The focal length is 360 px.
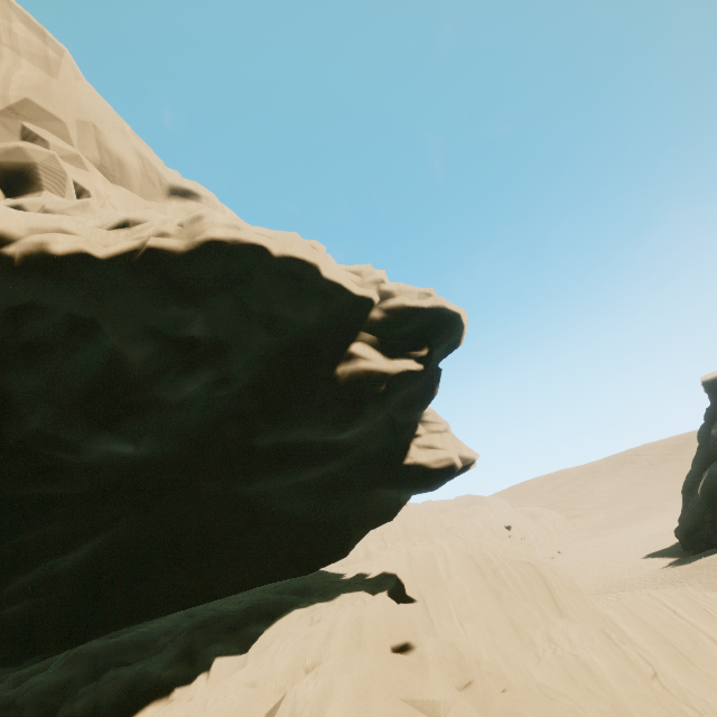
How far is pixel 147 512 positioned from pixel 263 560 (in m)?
3.62

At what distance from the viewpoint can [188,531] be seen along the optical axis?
945 cm

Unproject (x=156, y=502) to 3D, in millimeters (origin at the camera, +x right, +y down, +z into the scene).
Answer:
(-5037, 3586, 8930)

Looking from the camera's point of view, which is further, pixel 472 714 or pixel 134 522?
pixel 134 522

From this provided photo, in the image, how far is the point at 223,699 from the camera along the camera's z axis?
18.0 feet

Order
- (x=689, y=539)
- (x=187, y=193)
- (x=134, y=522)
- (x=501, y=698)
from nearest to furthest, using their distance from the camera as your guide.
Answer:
(x=501, y=698) → (x=134, y=522) → (x=187, y=193) → (x=689, y=539)

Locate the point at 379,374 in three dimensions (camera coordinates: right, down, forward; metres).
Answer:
(0.55, 0.43, 9.48)

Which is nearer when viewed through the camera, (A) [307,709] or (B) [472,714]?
(A) [307,709]

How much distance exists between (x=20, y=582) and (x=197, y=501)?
3616 mm

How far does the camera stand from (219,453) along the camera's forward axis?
9.23 meters

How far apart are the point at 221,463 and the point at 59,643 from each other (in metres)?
5.01

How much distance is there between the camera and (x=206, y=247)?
693 cm

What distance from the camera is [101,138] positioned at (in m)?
21.0

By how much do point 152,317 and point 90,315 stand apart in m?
1.04

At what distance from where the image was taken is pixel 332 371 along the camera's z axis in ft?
29.6

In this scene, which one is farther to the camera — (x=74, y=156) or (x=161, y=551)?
(x=74, y=156)

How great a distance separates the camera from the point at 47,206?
10.7 m

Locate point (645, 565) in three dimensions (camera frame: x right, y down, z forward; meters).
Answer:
(25.83, 18.58, 32.22)

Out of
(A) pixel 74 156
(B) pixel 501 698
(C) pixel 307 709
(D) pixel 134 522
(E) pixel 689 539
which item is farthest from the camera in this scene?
(E) pixel 689 539

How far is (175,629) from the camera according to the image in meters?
12.4

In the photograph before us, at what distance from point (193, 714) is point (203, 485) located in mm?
4705

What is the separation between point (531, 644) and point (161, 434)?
1263 cm

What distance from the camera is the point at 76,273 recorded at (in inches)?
249
